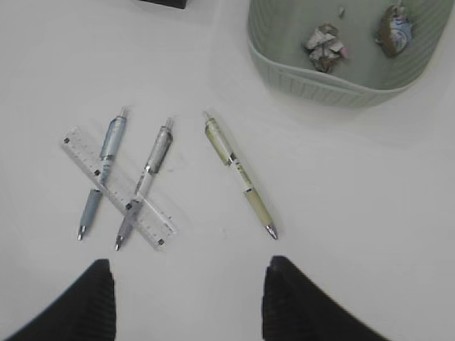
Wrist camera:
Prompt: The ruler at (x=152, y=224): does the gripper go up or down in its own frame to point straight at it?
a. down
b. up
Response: a

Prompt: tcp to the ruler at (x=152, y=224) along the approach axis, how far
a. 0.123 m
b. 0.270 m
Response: b

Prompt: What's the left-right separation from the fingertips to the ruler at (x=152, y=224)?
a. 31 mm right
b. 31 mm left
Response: b

